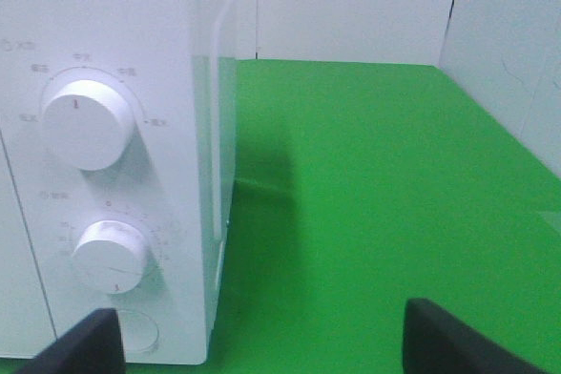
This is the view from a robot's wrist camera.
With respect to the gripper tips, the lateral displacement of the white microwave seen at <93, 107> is 67 millimeters left.
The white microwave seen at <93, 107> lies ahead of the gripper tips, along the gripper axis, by 106 millimeters.
